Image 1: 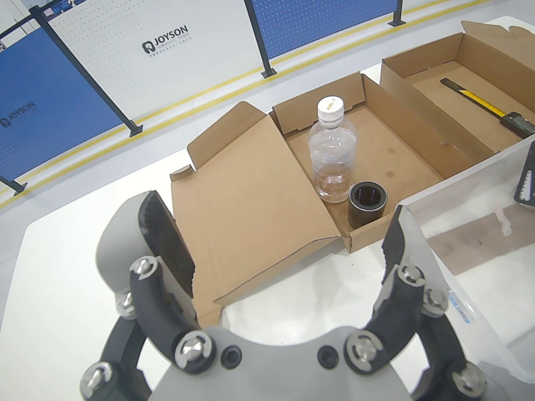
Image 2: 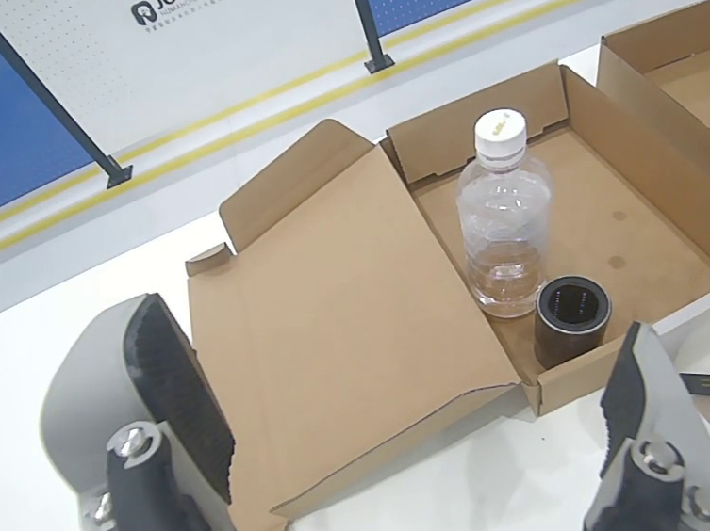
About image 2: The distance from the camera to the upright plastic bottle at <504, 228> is 30.6 cm.
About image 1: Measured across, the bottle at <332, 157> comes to 6.4 cm.
